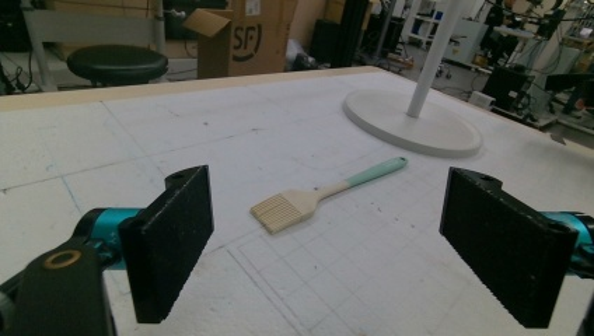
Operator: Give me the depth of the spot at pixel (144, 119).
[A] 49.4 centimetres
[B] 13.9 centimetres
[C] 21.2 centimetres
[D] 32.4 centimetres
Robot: D
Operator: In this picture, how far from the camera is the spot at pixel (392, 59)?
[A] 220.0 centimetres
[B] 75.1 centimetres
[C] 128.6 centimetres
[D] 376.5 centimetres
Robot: D
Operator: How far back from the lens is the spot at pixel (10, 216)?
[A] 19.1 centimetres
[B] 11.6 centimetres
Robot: A
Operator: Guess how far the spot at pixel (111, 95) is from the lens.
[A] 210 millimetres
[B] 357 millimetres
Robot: B
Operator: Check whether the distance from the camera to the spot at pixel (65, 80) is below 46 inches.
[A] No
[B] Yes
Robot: A
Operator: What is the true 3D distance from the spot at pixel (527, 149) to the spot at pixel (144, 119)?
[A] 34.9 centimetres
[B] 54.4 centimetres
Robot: B
